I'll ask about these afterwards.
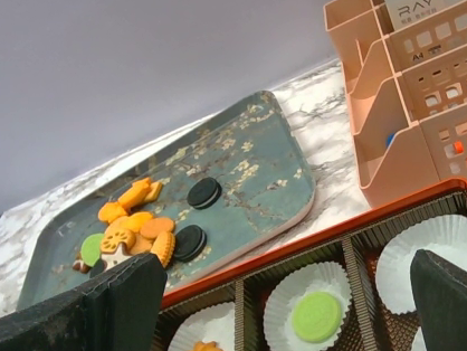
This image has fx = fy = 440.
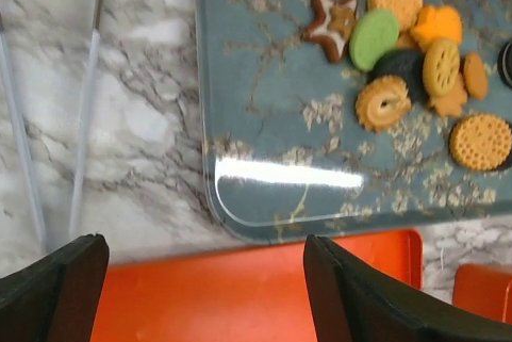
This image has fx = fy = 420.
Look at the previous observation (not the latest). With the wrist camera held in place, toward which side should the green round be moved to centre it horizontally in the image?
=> left
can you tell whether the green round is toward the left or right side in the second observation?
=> right
